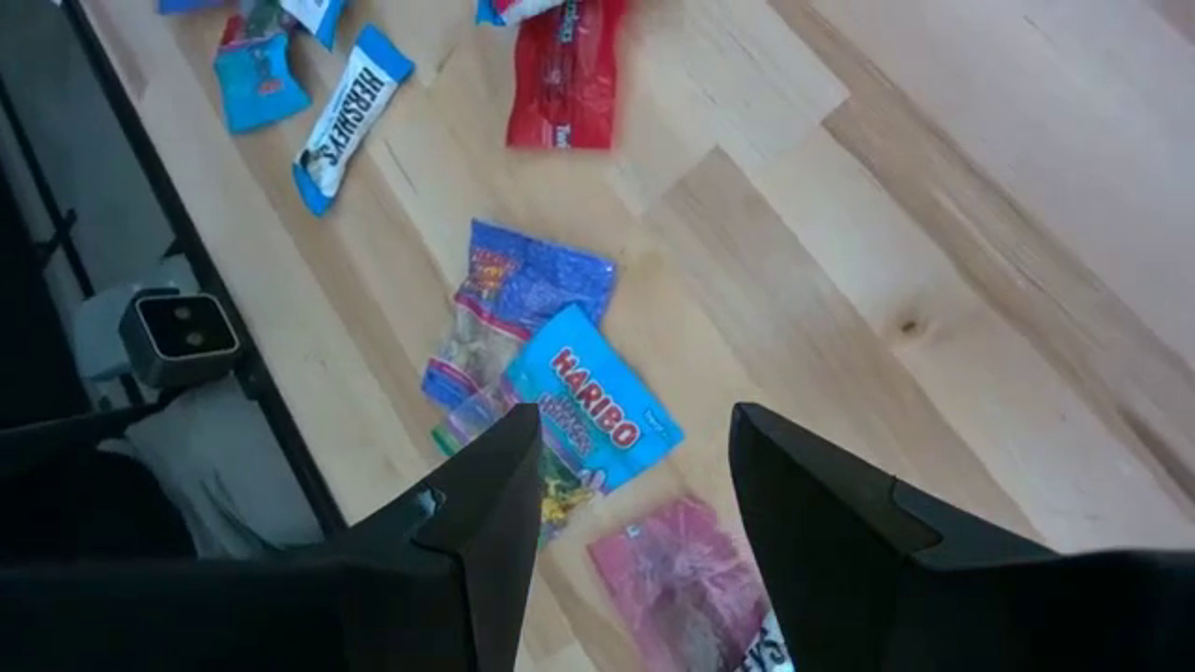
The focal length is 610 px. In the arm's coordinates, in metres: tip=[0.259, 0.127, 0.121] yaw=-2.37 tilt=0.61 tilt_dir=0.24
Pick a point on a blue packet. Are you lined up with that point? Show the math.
Blue packet: at (264, 92)
Spot straight below the gripper: (809, 365)
Offset right in the picture ≈ -0.285 m
Offset up in the picture ≈ 0.136 m
Picture right, in the arm's axes = (cos(yaw), sin(yaw)) = (cos(-2.37), sin(-2.37)) = (-0.717, -0.697)
Picture up, in the arm's axes = (-sin(yaw), cos(yaw)) = (0.697, -0.717)
Move = offset right * picture right + offset up * picture up = -0.285 * (-0.717, -0.697) + 0.136 * (0.697, -0.717) = (0.299, 0.101) m
Target = tip + move = (0.259, 0.127) + (0.299, 0.101) = (0.558, 0.228) m
Length of the move = sqrt(0.299^2 + 0.101^2) = 0.316 m
Lined up (within 0.02 m)? 0.316 >= 0.02, so no
